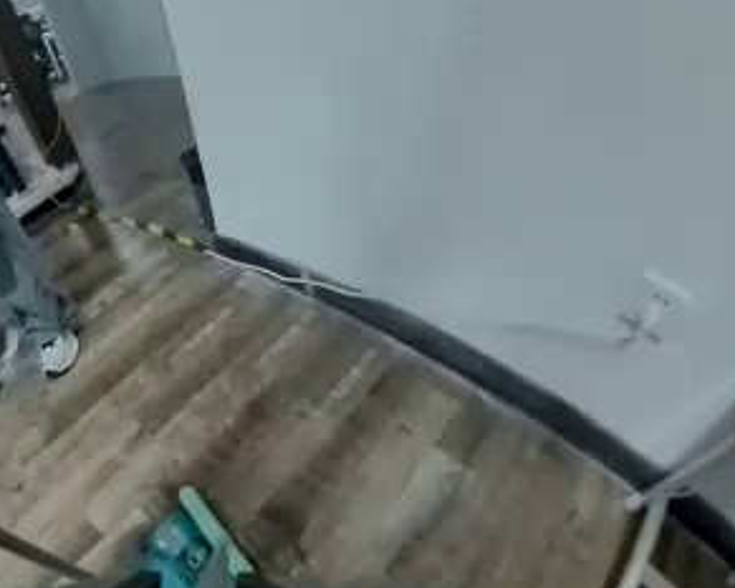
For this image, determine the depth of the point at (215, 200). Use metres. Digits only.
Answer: 1.04
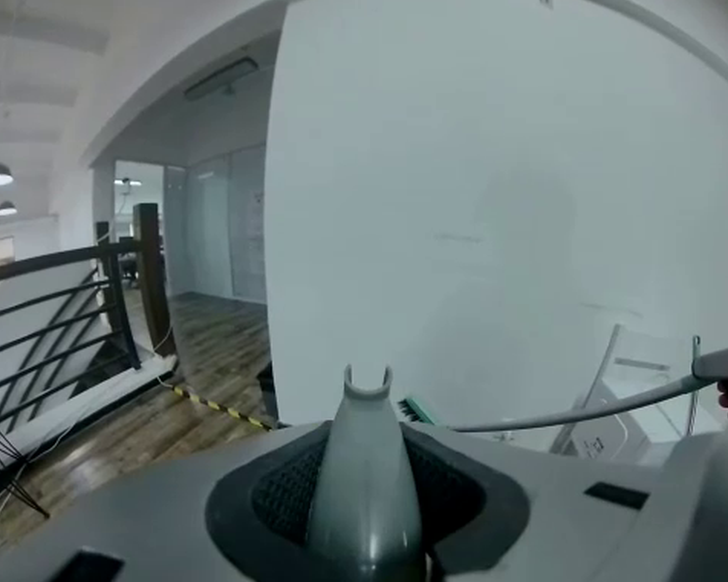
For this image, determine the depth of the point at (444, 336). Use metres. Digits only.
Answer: 0.72
